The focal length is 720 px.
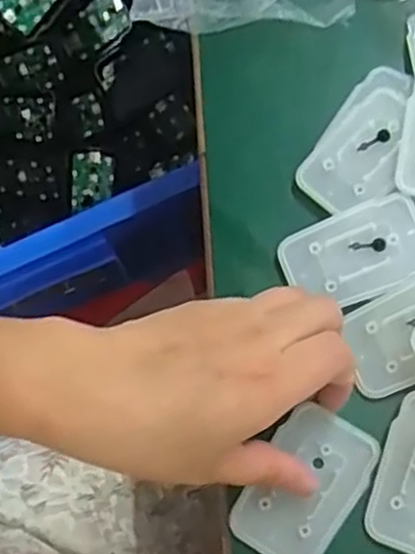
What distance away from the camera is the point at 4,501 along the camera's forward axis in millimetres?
426

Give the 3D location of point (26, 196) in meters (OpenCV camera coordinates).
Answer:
(-0.140, -0.061, 0.578)

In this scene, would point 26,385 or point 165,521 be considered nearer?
point 26,385

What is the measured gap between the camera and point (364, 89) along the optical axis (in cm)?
38.3

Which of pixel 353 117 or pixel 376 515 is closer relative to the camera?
pixel 376 515

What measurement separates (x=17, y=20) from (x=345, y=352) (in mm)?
402

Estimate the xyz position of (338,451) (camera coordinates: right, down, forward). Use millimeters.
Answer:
(59, 79, 317)

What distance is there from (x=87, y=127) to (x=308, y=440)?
0.357m

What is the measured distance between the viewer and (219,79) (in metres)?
0.407

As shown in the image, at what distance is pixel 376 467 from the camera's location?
1.022 feet

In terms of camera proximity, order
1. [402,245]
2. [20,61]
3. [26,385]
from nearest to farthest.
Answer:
[26,385]
[402,245]
[20,61]

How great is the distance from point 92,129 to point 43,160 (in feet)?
0.163

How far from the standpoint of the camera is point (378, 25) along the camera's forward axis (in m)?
0.404

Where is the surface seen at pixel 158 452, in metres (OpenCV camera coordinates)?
(-0.018, 0.065, 0.262)

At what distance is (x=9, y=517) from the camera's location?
41.9 centimetres

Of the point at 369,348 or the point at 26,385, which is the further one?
the point at 369,348

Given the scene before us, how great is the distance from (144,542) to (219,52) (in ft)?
0.937

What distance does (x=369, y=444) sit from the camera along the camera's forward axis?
12.55 inches

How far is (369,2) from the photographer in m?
0.414

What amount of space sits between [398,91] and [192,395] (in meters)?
0.205

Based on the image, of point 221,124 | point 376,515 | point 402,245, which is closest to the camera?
point 376,515

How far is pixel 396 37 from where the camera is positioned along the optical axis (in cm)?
39.6

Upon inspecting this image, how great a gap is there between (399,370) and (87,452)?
0.149m
